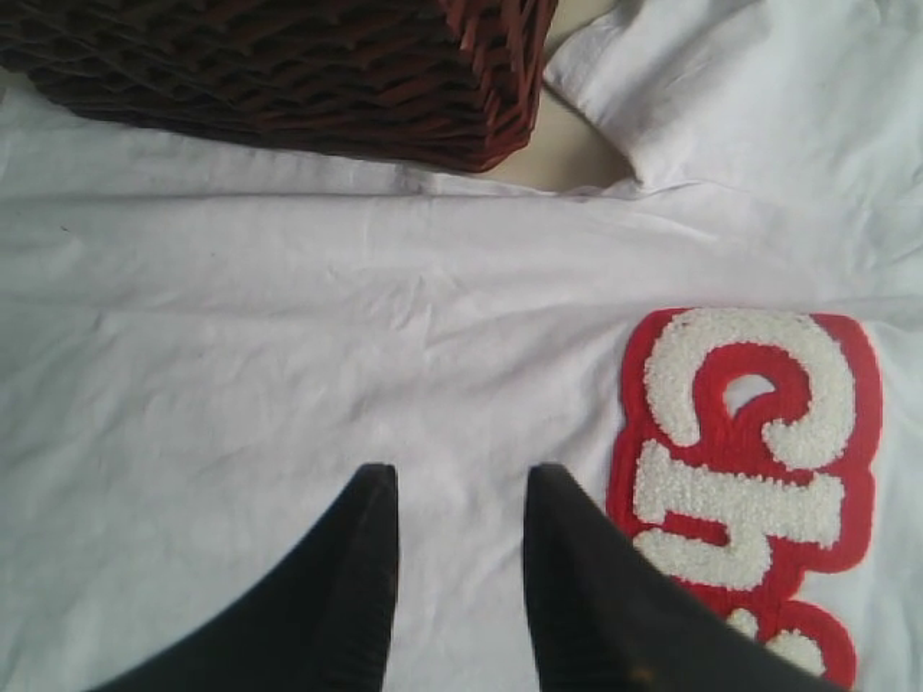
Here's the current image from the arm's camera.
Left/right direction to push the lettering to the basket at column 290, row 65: left.
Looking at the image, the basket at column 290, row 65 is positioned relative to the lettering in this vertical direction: up.
